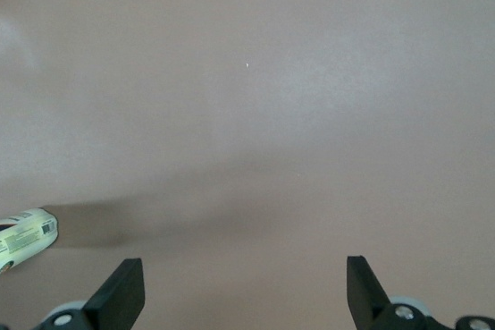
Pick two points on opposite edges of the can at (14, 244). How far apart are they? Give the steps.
True size ≈ 6.8 cm
Edges: (1, 220), (23, 260)
Size in pixels = sqrt((23 - 1)^2 + (260 - 220)^2) = 46 px
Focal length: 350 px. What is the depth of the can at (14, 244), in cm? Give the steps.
Depth = focal length * true size / size in pixels = 350 * 6.8 / 46 = 51.7 cm
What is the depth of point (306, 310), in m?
0.587
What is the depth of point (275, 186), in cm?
57.7
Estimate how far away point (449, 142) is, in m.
0.562
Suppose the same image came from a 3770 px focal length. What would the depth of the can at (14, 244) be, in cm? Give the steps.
Depth = focal length * true size / size in pixels = 3770 * 6.8 / 46 = 557.3 cm
